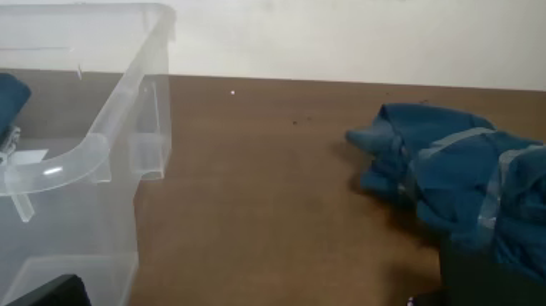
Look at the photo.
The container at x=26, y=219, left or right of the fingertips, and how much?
13.4 cm to the left
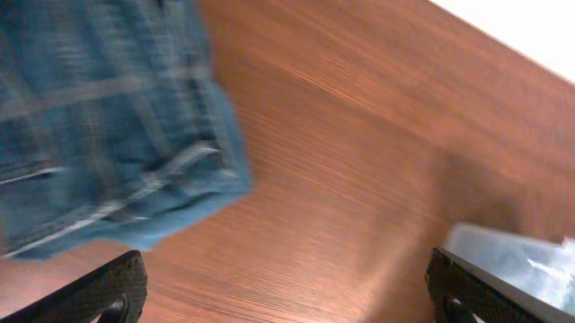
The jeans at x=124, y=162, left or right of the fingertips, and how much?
13.2 cm to the left
